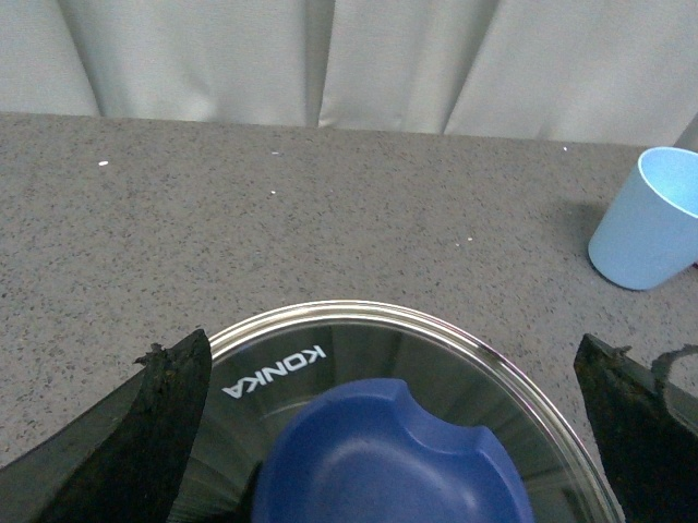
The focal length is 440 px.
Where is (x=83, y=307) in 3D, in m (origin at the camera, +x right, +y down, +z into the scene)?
(-0.159, 0.024, 0.259)

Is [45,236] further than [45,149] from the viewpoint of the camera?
No

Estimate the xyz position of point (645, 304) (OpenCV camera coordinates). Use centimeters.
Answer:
(21.8, 2.7, 31.7)

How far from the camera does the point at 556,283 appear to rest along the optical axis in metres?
0.32

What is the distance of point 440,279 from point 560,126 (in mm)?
248

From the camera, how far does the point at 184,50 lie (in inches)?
13.67

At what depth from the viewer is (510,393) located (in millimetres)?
158

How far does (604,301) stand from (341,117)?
0.27 meters

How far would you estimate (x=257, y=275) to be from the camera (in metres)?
0.29

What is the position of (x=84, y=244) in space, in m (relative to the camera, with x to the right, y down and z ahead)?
(-0.177, -0.016, 0.290)

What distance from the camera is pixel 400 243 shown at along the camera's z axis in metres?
0.33

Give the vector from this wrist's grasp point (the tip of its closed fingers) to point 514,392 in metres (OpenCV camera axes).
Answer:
(0.050, 0.027, 0.056)

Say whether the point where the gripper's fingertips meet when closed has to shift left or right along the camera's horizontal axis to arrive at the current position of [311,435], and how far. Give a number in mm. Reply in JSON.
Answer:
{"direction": "left", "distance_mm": 19}

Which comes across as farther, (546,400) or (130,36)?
(130,36)

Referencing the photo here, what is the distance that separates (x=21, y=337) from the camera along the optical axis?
243 mm

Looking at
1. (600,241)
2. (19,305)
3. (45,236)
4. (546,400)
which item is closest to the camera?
(546,400)

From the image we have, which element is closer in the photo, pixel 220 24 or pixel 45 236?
pixel 45 236

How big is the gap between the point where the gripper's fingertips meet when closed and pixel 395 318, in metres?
0.07

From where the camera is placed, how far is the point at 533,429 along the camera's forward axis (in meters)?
0.15

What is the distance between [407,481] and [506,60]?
1.205ft

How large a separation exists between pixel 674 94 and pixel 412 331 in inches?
16.76

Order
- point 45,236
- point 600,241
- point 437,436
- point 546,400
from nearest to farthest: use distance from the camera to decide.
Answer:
point 437,436
point 546,400
point 45,236
point 600,241

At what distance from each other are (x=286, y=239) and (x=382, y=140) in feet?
0.52

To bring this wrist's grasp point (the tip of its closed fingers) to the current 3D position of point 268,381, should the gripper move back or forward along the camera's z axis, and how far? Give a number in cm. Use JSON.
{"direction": "forward", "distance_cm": 4.8}

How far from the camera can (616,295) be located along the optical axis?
320 mm

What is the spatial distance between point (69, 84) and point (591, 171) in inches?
18.65

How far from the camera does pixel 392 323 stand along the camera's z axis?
16.7cm
